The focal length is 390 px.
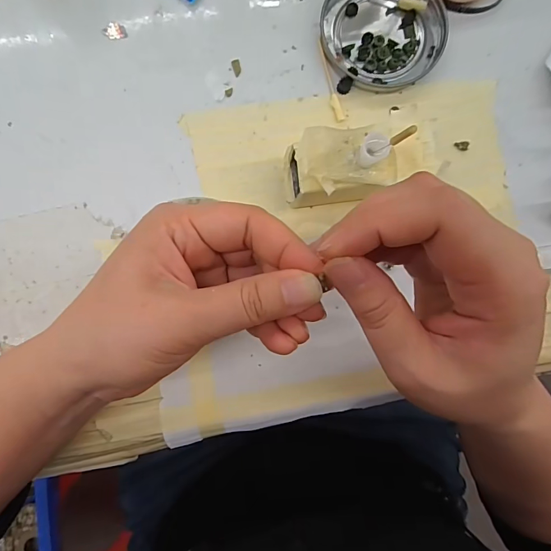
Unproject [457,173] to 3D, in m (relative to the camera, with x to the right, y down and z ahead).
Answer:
(0.115, -0.065, 0.262)

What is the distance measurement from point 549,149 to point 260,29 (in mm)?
204

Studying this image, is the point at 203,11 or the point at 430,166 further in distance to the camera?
the point at 203,11

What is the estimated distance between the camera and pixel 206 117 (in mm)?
251

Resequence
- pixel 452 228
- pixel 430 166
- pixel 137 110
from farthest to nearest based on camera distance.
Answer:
pixel 137 110 > pixel 430 166 > pixel 452 228

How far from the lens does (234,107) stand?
25.3 centimetres

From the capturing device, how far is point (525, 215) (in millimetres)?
266

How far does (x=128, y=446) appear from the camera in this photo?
22.9cm

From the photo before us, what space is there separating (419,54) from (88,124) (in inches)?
8.67

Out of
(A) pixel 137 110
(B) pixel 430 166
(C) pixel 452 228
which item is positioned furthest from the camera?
(A) pixel 137 110

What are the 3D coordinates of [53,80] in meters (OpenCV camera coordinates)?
(-0.145, -0.126, 0.245)

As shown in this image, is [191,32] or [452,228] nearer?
[452,228]

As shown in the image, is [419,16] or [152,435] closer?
[152,435]

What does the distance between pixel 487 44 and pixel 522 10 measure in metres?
0.031

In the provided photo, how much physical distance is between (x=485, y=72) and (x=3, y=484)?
0.373m

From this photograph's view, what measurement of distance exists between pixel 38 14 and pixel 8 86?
0.052 m

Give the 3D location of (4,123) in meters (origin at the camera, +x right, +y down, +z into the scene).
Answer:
(-0.175, -0.097, 0.238)

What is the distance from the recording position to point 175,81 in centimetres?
25.2

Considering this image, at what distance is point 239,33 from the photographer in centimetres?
25.8

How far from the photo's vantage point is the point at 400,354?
15.3 centimetres

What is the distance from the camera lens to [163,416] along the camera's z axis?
228mm

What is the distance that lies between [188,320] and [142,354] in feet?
0.073

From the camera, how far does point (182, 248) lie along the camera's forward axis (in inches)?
6.42
